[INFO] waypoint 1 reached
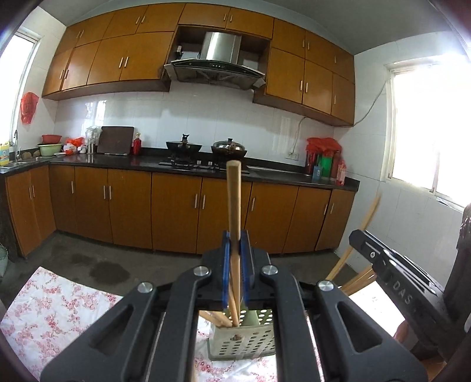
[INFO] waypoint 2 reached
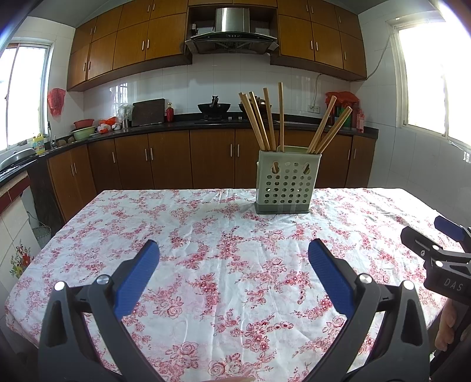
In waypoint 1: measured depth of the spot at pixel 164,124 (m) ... 1.7
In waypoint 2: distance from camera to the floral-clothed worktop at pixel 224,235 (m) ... 0.3
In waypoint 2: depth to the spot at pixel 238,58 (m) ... 1.6
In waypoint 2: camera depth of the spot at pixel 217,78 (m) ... 1.7
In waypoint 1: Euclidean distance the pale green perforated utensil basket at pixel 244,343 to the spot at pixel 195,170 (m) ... 1.2
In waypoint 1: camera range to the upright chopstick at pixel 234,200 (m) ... 0.1
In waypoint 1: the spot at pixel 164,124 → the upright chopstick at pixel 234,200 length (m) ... 1.9
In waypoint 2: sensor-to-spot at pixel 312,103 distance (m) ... 1.9
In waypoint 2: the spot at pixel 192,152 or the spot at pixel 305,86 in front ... spot at pixel 192,152
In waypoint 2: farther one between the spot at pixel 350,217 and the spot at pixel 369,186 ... spot at pixel 369,186
